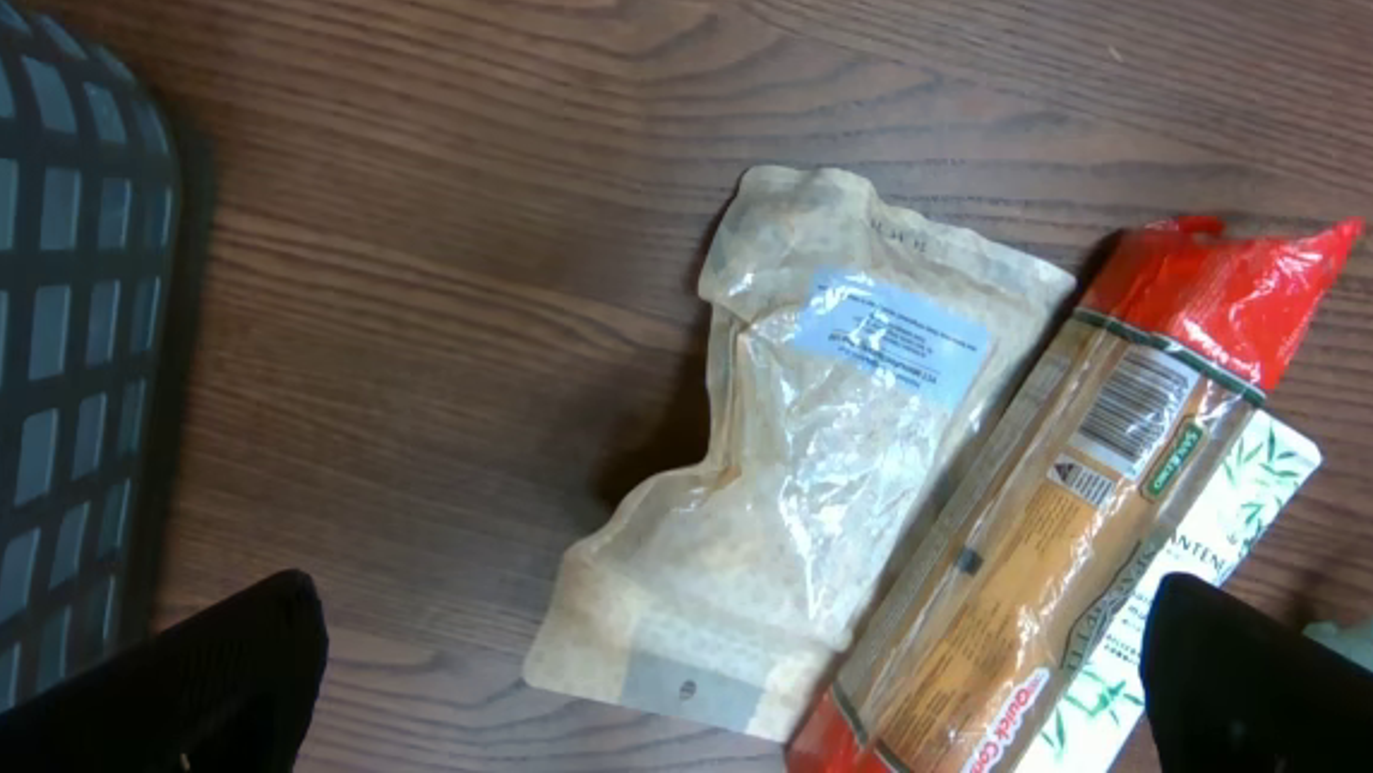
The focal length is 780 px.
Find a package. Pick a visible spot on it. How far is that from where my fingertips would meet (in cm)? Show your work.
Where the fingertips would meet: at (712, 619), depth ≈ 9.5 cm
Package: at (879, 313), depth ≈ 28.3 cm
Forward = object depth - fingertip depth = 28.3 - 9.5 = 18.8 cm
Right of the fingertips ≈ 5.9 cm
Down from the fingertips ≈ -4.5 cm
Total distance = sqrt(forward^2 + right^2 + down^2) = sqrt(18.8^2 + 5.9^2 + (-4.5)^2) = 20.2 cm
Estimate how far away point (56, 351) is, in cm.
21.9
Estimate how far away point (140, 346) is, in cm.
26.3
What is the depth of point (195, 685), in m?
0.07
